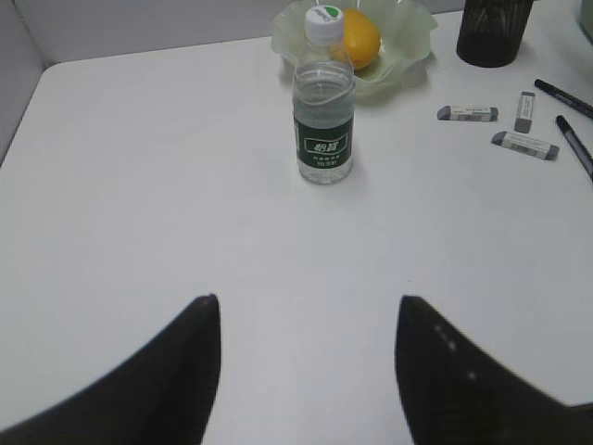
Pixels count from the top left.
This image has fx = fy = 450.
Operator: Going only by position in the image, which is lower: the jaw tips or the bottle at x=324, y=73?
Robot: The jaw tips.
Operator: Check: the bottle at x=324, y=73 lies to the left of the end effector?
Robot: No.
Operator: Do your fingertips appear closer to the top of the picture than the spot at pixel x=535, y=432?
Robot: Yes.
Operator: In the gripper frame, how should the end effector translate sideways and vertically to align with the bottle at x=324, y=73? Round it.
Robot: 2 cm to the right and 4 cm up.
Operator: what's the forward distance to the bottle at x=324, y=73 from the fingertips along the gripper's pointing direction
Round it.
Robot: 31 cm.
